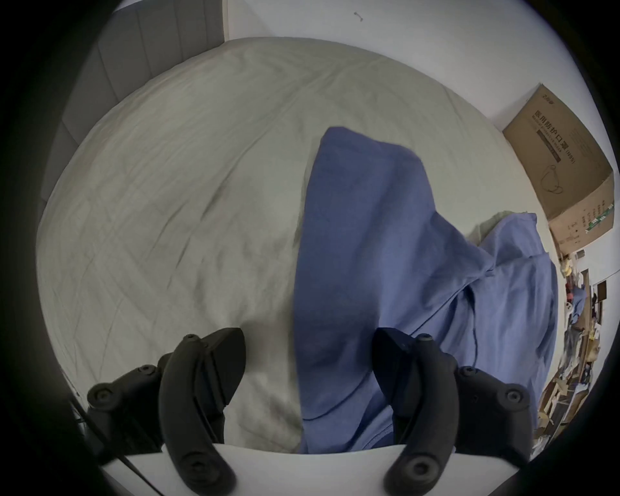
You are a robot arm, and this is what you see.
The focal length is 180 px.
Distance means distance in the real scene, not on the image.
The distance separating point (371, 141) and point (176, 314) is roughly 23.1 cm.
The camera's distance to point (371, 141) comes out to 16.5 cm.
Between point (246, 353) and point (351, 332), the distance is 6.9 cm.
